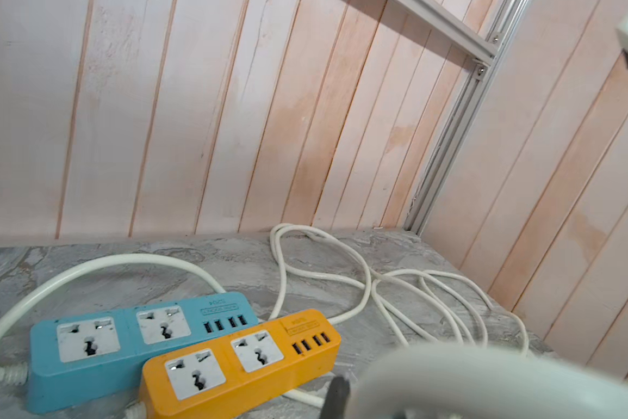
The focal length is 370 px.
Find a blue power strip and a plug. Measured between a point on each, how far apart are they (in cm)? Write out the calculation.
Blue power strip: pixel (92, 350), depth ≈ 25.9 cm
Plug: pixel (266, 359), depth ≈ 29.6 cm
Offset in the image plane ≈ 11.5 cm
Depth offset = 29.6 − 25.9 = 3.7 cm
Distance = √(offset in the image plane² + depth offset²) = √(11.5² + 3.7²) = 12.1 cm
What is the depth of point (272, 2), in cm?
44.7
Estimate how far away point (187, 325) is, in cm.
30.3
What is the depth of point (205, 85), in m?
0.438
